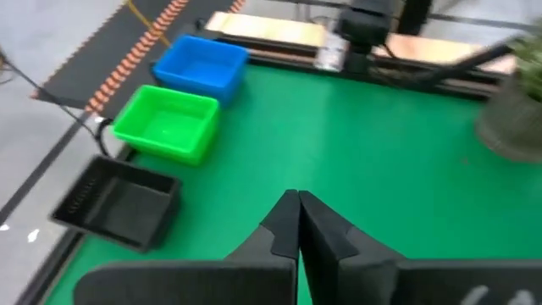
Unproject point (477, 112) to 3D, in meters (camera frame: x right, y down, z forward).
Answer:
(0.391, -0.082, 0.520)

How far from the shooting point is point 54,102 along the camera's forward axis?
5.913 feet

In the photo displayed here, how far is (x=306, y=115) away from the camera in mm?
538

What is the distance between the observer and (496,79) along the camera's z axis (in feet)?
1.783

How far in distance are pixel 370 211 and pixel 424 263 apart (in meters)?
0.423

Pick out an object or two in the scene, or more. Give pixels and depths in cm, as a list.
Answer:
- black basket (118, 203): 45.4 cm

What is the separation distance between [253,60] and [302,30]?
16.0 cm

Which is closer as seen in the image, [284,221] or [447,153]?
[284,221]

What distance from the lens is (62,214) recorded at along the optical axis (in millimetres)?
391

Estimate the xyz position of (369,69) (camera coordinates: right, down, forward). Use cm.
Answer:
(20.3, -17.9, 57.5)

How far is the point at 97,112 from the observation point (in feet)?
5.664

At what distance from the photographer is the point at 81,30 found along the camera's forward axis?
2.214 m

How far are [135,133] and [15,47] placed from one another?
256.6 cm

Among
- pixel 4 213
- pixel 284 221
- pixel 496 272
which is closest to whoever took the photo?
pixel 496 272

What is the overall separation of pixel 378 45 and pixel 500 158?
11.34 inches

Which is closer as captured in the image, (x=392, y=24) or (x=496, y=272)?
(x=496, y=272)

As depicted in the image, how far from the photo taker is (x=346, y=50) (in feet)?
1.841

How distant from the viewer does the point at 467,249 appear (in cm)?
39.2
